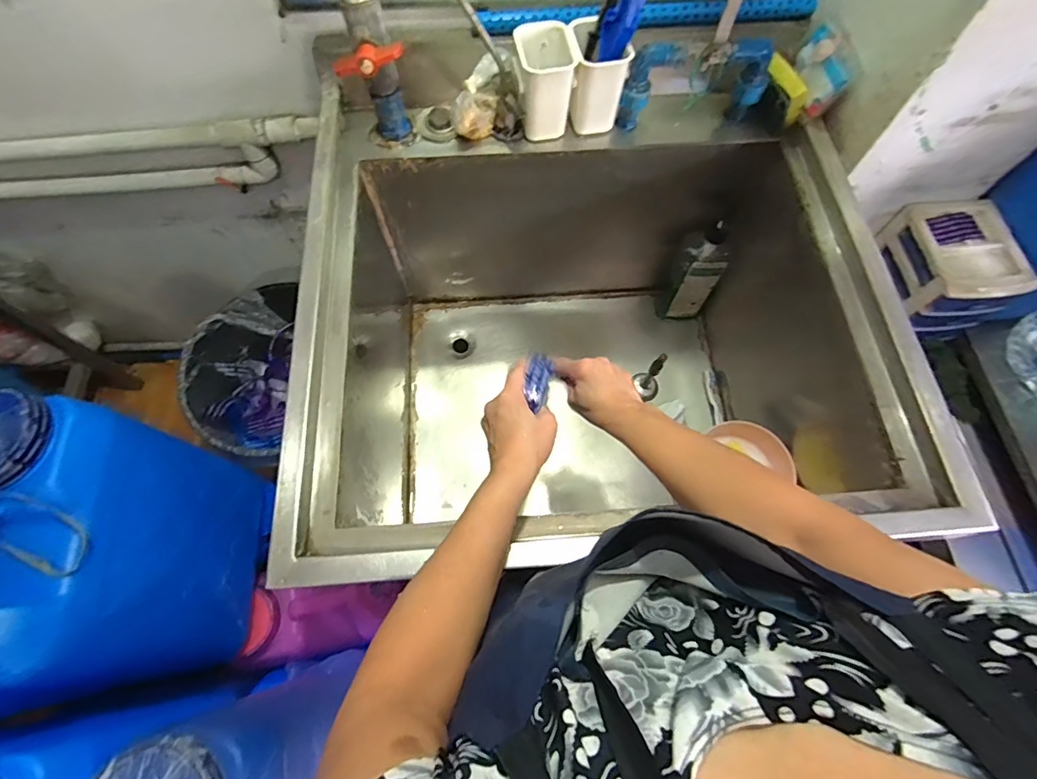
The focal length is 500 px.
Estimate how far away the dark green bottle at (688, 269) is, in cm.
93.2
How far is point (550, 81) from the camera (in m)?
0.636
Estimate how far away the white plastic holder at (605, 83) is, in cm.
68.1
